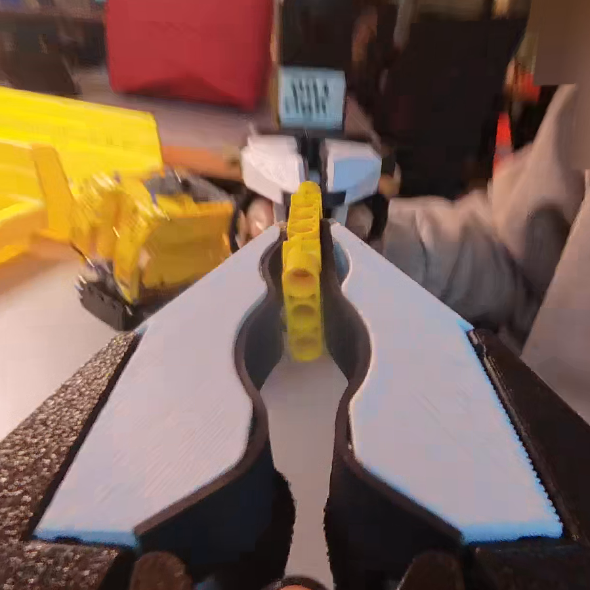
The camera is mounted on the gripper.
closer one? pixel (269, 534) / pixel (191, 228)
In the comparison between pixel (269, 534) and pixel (191, 228), the closer to the camera is pixel (269, 534).
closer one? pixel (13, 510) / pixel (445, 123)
In the comparison between pixel (13, 510) and pixel (445, 123), the closer to the camera is pixel (13, 510).
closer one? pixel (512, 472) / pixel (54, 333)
In the comparison between pixel (512, 472) and pixel (54, 333), the closer to the camera is pixel (512, 472).
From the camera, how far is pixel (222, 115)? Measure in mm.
The camera is separated from pixel (222, 115) by 1061 mm.
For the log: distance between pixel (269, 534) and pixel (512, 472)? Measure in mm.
A string stretched from pixel (269, 534) to pixel (512, 472) would measure 222 mm.
